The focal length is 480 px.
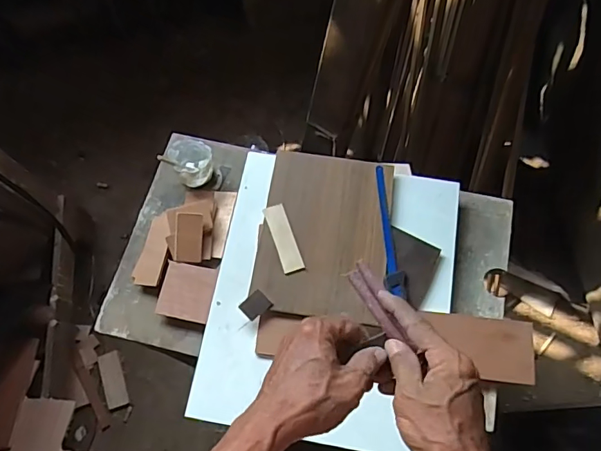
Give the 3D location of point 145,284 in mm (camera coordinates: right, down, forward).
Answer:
(-228, 87, 709)

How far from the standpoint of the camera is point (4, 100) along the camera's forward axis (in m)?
1.41

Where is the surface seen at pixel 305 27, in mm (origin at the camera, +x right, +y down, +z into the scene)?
(16, -579, 1408)

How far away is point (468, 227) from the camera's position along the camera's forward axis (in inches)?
29.31

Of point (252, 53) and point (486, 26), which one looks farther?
point (252, 53)

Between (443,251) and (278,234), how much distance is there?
242 mm

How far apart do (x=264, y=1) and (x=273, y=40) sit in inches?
4.30

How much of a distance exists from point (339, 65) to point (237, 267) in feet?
1.54

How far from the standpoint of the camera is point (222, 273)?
2.313 ft

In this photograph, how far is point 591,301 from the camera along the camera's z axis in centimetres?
118.5

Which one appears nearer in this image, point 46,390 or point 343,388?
point 343,388

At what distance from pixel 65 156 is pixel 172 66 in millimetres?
421

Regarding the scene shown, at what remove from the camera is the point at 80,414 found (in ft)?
3.87

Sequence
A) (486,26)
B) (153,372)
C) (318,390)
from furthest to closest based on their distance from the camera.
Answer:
(153,372) → (486,26) → (318,390)

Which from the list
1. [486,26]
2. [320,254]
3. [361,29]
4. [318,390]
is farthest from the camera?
[486,26]

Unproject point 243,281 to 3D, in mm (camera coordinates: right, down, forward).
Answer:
(-82, 81, 691)

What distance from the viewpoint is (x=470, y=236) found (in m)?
0.74

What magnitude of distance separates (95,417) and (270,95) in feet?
3.30

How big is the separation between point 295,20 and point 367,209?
90.9cm

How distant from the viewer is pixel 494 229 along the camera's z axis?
73.5cm

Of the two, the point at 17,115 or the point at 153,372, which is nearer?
the point at 153,372

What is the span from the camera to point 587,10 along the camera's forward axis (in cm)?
102.9

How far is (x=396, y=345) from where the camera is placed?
0.42 meters
